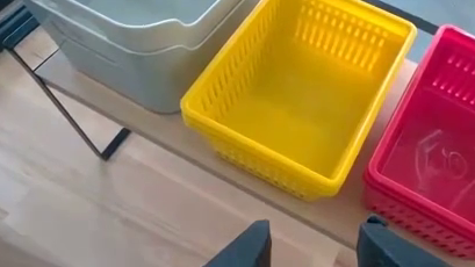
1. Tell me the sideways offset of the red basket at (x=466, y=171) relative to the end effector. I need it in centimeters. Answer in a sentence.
For the fingers to line up with the red basket at (x=466, y=171), the hand should shift 13.9 centimeters to the right.
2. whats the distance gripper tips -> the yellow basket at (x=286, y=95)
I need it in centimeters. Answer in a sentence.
Measured from the fingertips, the yellow basket at (x=286, y=95) is 22.9 centimeters away.
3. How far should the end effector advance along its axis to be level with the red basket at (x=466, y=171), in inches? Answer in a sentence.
Looking down the gripper's axis, the fingertips are behind the red basket at (x=466, y=171) by 7.5 inches.
